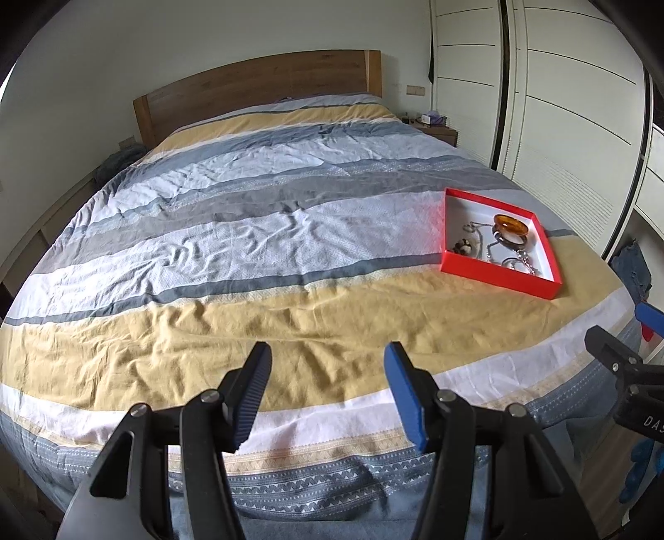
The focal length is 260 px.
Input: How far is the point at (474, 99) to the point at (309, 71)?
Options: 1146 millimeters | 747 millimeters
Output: 1146 millimeters
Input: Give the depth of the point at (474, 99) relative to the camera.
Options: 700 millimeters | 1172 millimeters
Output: 1172 millimeters
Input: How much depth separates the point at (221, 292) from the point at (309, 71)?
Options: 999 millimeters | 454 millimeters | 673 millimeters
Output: 999 millimeters
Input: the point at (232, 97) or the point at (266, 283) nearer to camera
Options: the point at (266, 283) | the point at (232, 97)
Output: the point at (266, 283)
